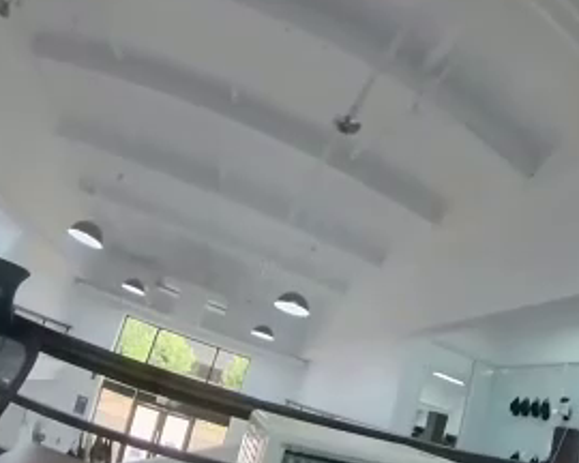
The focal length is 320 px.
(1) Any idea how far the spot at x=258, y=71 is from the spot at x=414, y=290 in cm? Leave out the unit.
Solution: 293
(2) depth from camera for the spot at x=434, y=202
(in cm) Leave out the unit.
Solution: 380
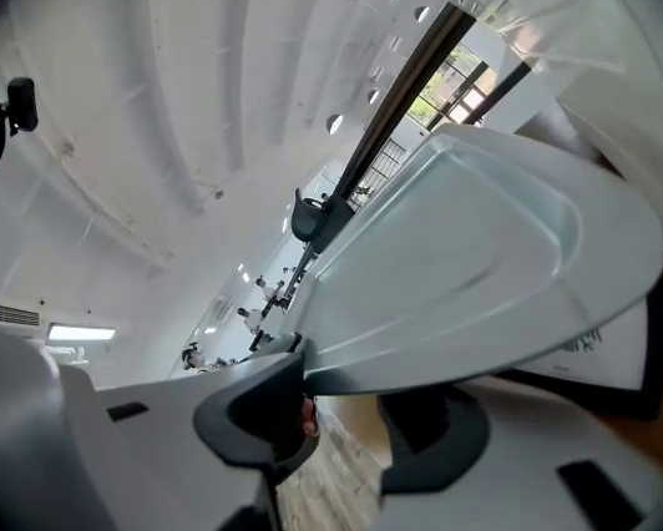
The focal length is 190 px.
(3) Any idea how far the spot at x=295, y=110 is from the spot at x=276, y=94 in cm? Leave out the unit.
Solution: 78
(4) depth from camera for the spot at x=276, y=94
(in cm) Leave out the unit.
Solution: 300
